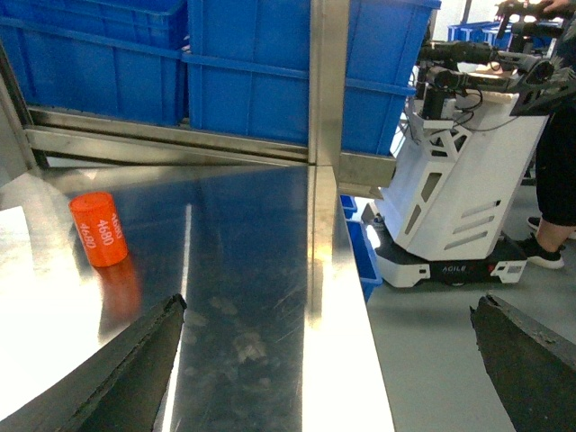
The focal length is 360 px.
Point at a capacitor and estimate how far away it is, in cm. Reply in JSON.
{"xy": [99, 229], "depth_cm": 42.5}
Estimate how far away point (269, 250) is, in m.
0.492
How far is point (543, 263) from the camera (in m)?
1.730
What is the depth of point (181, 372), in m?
0.325
